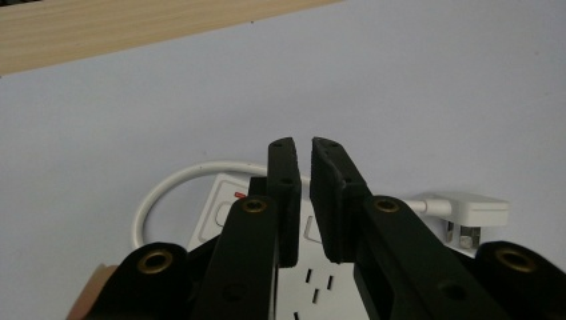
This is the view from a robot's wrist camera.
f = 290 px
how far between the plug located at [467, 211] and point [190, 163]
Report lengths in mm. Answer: 186 millimeters
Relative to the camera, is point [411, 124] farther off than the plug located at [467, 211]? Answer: yes
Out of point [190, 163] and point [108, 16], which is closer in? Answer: point [190, 163]
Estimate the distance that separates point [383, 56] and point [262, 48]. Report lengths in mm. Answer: 110 millimeters
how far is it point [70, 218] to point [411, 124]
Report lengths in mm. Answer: 256 millimeters
